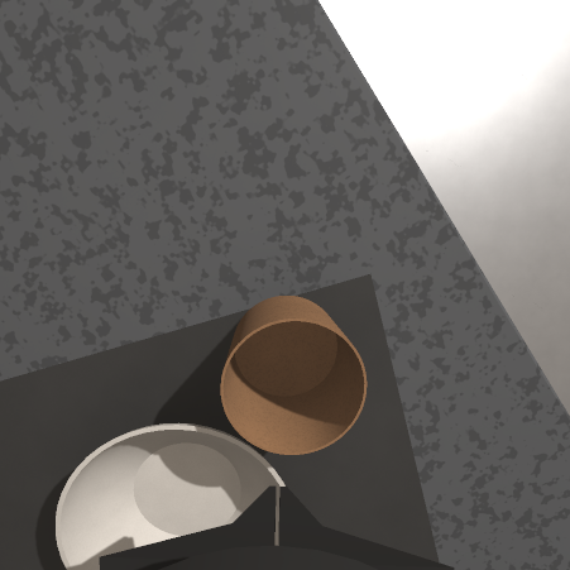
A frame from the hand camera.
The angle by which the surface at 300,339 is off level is 0 degrees.
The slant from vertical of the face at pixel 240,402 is 2 degrees.
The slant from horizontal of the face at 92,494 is 50 degrees.
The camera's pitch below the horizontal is 79 degrees.
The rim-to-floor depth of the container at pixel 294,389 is 5 centimetres.
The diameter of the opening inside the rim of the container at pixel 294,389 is 6 centimetres.
